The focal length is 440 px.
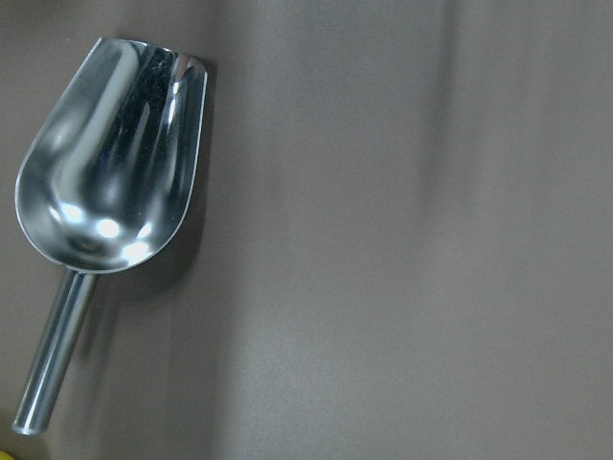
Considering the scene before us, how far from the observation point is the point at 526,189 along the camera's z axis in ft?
0.961

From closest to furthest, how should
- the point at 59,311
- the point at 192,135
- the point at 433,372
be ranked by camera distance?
the point at 59,311 < the point at 192,135 < the point at 433,372

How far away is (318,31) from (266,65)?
1.58 inches

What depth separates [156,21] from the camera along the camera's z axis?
285mm

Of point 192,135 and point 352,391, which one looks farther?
point 352,391

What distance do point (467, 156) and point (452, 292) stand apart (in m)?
0.091

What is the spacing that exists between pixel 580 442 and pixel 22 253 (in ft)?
1.310

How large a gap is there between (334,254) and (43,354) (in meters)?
0.178

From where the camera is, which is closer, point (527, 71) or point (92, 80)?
point (92, 80)

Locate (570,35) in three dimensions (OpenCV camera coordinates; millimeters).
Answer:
(171, -126, 287)

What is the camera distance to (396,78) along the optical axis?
288 mm

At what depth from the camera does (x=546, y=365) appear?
11.81 inches

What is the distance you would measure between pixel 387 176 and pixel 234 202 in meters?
0.103

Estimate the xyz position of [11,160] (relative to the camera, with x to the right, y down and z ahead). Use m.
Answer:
(-0.195, -0.045, 0.290)

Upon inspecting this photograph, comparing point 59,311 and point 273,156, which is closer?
point 59,311

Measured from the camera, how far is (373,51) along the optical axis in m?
0.287

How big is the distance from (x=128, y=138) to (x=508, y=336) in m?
0.275

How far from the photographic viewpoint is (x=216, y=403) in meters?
0.299

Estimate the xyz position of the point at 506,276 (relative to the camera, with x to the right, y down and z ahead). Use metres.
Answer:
(0.133, 0.032, 0.296)

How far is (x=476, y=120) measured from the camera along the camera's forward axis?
290mm

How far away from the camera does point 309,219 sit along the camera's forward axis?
0.293 m

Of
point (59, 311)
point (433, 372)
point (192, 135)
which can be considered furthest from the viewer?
point (433, 372)

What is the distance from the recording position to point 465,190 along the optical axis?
29.3cm
